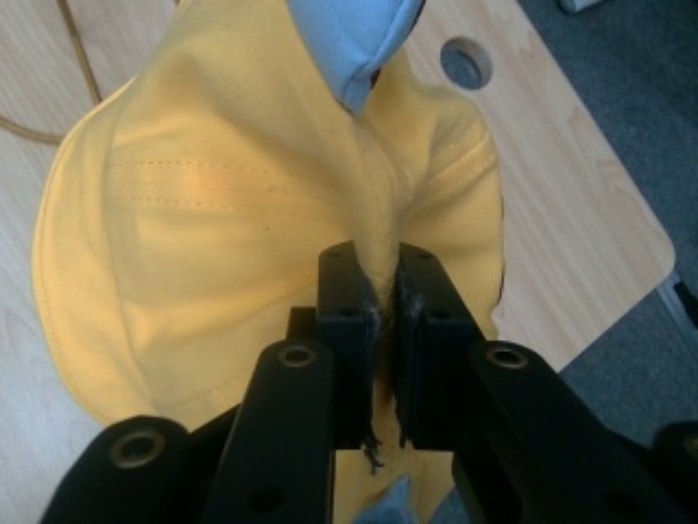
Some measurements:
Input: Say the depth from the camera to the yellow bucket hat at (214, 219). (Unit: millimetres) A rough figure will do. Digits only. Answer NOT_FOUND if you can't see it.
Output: 132
